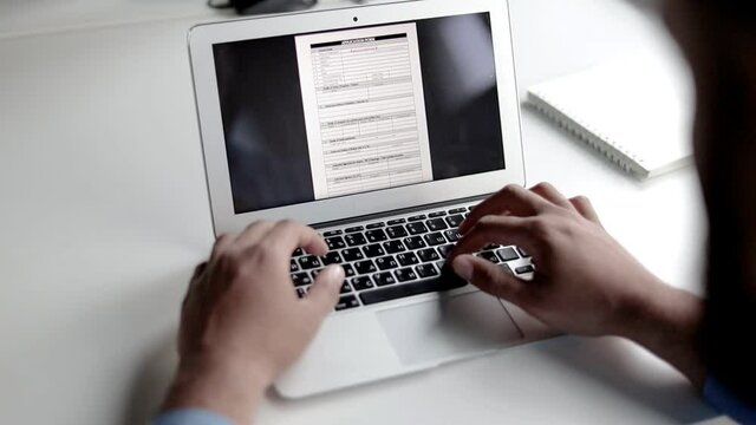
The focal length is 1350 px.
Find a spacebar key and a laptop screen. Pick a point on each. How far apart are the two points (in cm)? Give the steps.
Spacebar key: at (411, 289), depth ≈ 120.8 cm
Laptop screen: at (359, 110), depth ≈ 127.6 cm
Gap in the image plane ≈ 17.3 cm
Depth gap = 127.6 - 120.8 = 6.8 cm
Straight-line distance = √(gap in the image plane² + depth gap²) = √(17.3² + 6.8²) = 18.6 cm
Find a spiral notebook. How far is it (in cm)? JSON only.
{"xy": [626, 111], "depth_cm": 147.1}
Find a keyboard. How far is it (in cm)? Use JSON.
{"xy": [397, 257], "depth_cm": 124.4}
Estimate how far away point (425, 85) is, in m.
1.300
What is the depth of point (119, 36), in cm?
163.2
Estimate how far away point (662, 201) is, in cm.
134.9
